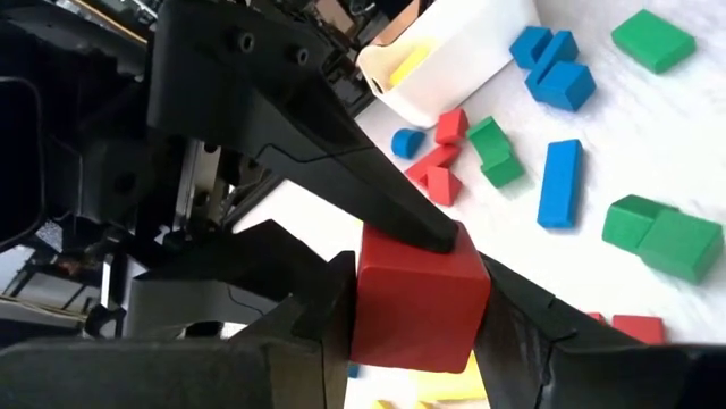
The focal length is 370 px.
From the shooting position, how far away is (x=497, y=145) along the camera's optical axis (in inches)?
13.76

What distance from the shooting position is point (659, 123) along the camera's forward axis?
0.28 m

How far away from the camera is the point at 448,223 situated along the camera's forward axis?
0.10m

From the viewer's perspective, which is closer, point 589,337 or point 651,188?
point 589,337

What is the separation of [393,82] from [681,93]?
0.32 metres

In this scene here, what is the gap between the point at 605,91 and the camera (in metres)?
0.32

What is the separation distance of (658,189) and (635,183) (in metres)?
0.01

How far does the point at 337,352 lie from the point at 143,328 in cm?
7.4

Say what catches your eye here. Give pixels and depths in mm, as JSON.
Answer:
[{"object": "red cube block", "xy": [419, 300], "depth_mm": 85}]

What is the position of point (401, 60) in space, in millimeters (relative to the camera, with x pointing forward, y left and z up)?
(507, -48, 204)

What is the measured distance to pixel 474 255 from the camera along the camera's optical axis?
94 mm

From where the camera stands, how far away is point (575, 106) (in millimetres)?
326

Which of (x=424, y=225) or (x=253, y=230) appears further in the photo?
(x=253, y=230)

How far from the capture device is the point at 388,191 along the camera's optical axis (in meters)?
0.09

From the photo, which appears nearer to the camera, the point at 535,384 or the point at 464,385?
the point at 535,384

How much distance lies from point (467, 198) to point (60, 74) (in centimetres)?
32.9

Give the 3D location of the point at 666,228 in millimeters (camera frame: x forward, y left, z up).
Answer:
(220, -182, -12)

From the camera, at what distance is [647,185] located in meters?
0.27
